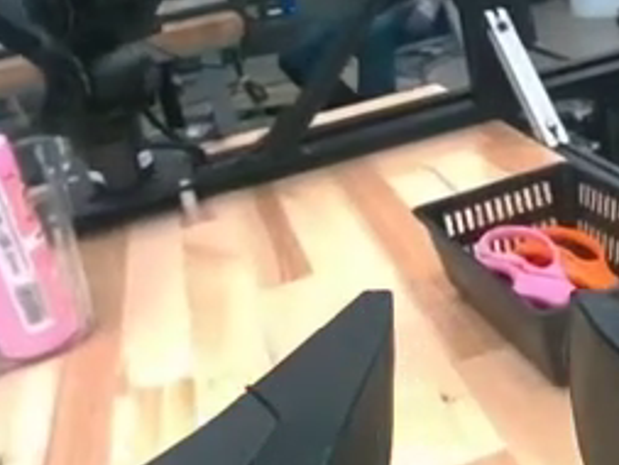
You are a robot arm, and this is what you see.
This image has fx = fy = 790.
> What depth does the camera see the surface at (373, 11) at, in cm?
About 70.7 centimeters.
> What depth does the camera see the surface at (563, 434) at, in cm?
About 35.0 centimeters.
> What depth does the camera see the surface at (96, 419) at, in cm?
About 45.7 centimeters.
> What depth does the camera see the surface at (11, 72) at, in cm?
About 188.4 centimeters.
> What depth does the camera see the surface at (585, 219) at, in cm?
About 47.7 centimeters.
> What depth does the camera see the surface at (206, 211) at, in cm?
About 72.4 centimeters.
